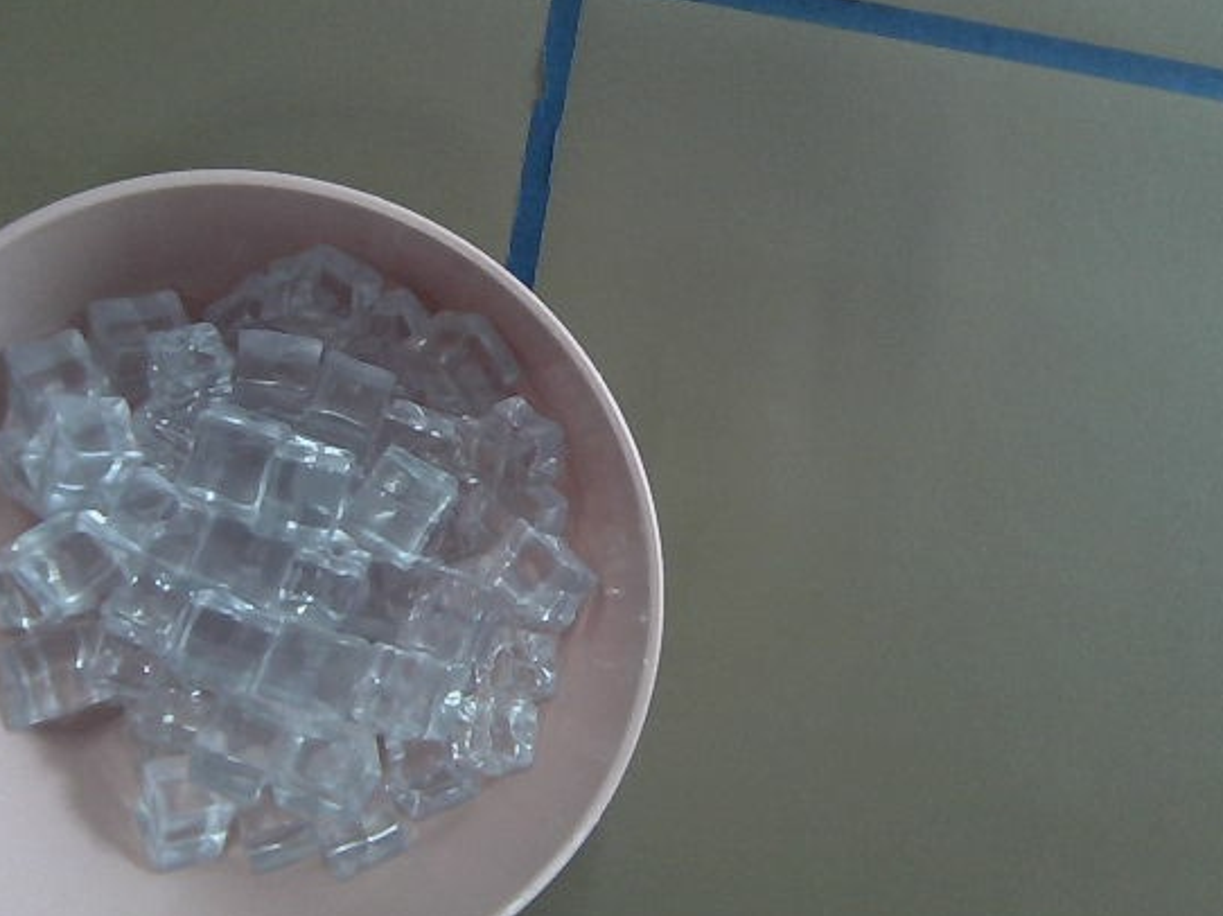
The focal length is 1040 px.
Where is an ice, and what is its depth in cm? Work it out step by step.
Location: (186, 820)
Endpoints: (171, 755), (197, 862)
Size in the image = sqrt((197 - 171)**2 + (862 - 755)**2) = 110 px
True size ~ 3.1 cm
Depth = focal length * true size / size in the image = 1040 * 3.1 / 110 = 29.3 cm
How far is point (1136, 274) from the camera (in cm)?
34.9
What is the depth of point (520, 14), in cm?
33.6
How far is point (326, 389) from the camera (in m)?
0.29
